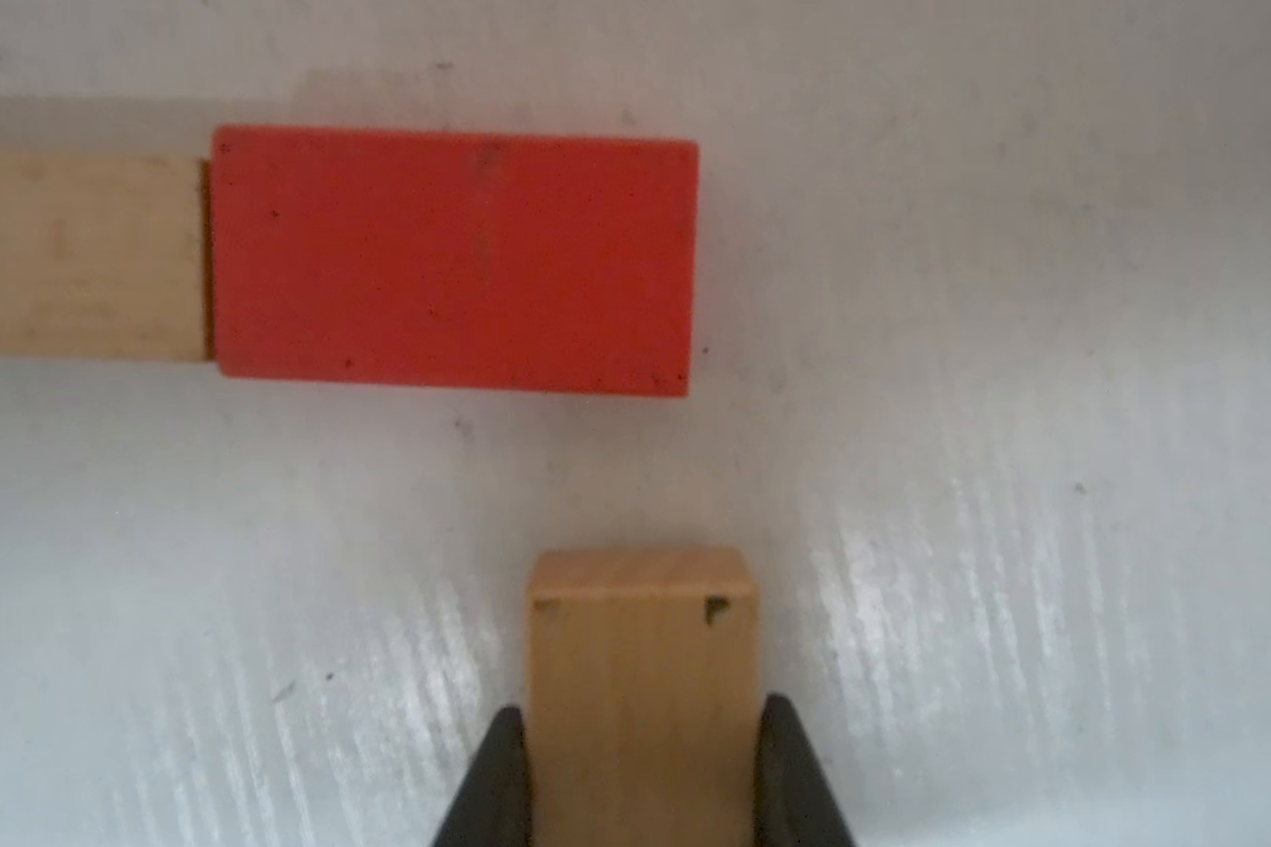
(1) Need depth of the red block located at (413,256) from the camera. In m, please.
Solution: Its depth is about 0.089 m.
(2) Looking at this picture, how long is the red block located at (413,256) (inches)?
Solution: My estimate is 2.5 in.
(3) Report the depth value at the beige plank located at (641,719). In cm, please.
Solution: It's roughly 8.7 cm from the lens.
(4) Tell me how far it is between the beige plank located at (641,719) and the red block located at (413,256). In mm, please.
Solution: Just about 63 mm.
